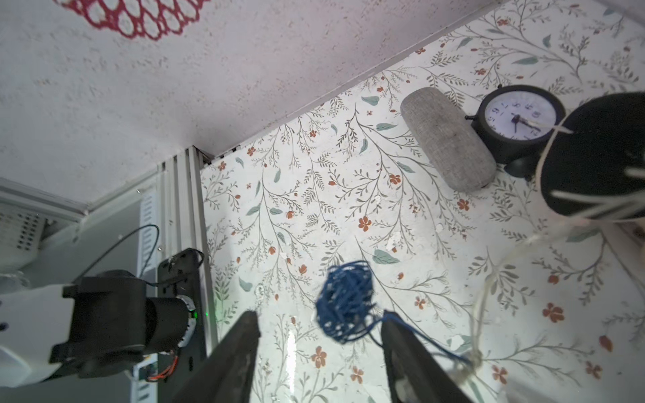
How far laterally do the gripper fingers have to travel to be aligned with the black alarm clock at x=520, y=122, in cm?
24.2 cm to the right.
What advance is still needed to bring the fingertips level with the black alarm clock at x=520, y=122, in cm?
22.2 cm.
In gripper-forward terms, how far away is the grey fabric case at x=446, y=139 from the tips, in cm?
23.3 cm.
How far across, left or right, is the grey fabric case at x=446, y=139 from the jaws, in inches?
6.4 in to the right.
